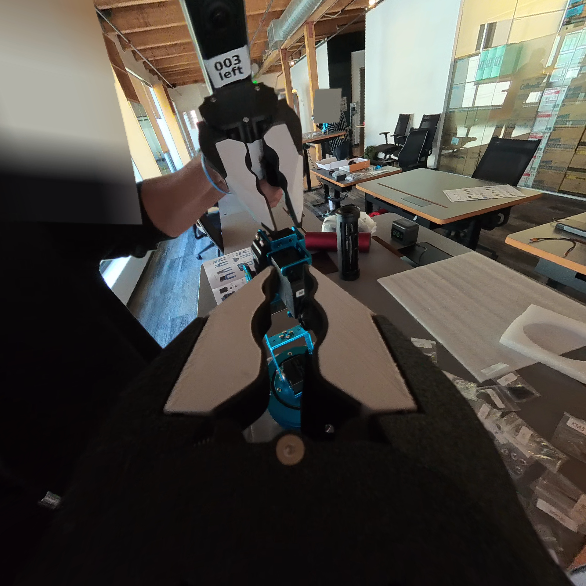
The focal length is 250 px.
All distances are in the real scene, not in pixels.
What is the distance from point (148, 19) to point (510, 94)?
6.116 metres

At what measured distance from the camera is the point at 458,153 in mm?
4460

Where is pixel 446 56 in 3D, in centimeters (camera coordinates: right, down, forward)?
(256.1, -393.7, 409.0)

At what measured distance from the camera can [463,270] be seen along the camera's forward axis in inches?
23.55

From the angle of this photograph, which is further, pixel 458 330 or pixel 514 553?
pixel 458 330

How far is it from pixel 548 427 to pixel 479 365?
10.2 centimetres

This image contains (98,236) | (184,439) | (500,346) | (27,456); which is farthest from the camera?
(500,346)

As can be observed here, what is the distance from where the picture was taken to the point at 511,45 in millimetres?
3300

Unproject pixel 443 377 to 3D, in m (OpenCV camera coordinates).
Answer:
(0.044, 0.025, 0.071)

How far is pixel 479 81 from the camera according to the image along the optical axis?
149.37 inches

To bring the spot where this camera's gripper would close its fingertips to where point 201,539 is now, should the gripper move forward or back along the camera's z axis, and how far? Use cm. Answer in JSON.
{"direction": "back", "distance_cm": 11.2}

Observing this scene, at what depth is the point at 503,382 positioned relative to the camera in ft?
1.209

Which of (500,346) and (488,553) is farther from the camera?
(500,346)

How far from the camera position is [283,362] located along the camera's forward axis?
344 millimetres

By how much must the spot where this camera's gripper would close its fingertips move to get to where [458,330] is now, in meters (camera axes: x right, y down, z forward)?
(0.312, 0.085, 0.309)

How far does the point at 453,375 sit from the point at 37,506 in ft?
1.610

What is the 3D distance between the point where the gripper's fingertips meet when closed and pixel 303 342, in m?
0.375

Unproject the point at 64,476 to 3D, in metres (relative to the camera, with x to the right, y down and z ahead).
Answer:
(-0.182, 0.146, 0.196)

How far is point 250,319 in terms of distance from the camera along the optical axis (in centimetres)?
9.3

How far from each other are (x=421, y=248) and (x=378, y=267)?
6.20 inches

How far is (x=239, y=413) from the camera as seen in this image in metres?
0.068

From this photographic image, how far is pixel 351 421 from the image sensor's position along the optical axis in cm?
6.0

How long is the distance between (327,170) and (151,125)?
359.7 centimetres

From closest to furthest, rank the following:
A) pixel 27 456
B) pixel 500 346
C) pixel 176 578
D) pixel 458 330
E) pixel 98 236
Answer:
pixel 176 578
pixel 27 456
pixel 98 236
pixel 500 346
pixel 458 330

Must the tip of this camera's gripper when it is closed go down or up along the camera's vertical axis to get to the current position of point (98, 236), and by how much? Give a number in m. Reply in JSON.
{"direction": "up", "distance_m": 0.059}

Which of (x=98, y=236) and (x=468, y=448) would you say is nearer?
(x=468, y=448)
